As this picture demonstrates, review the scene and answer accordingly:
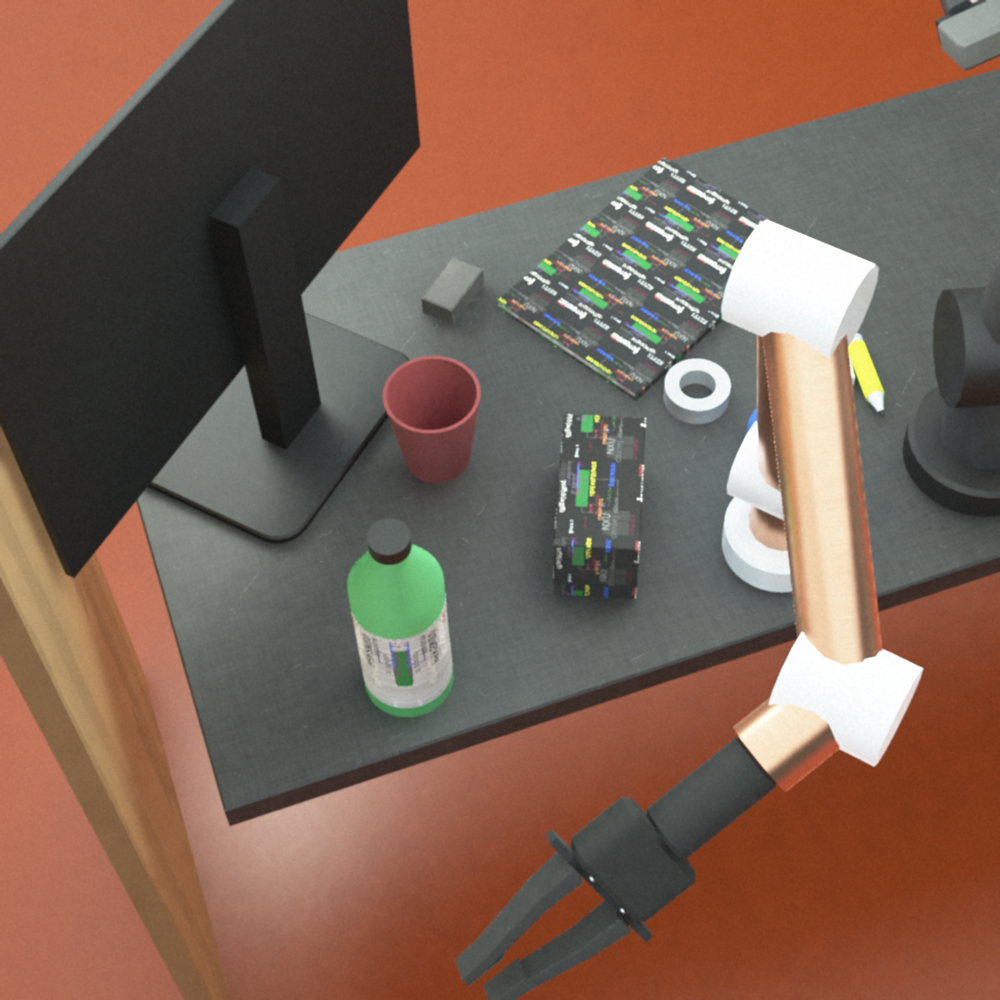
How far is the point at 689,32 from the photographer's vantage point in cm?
269.4

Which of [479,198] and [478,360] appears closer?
[478,360]

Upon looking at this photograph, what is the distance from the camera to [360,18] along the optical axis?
1347mm

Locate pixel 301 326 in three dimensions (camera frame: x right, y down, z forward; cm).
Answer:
(-16.0, -14.0, 140.6)

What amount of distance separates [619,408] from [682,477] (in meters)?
0.089

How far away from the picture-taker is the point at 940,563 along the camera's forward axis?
1403 mm

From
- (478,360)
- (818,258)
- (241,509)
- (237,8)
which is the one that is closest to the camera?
(818,258)

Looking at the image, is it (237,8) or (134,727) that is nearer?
(237,8)

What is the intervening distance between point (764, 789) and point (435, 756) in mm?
325

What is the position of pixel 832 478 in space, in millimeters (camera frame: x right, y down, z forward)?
(205, -13, 1077)

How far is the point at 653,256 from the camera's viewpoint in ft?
5.204

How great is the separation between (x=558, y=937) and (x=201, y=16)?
77.91 inches

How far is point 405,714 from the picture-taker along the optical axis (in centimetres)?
133.4

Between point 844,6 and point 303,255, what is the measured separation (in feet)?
5.185

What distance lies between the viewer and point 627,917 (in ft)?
3.721

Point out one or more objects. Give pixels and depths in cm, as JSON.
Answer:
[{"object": "box", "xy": [599, 506], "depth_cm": 135.5}, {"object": "bottle", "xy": [401, 622], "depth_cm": 122.3}]

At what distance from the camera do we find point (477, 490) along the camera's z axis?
145.6cm

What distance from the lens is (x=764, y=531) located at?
1.362 m
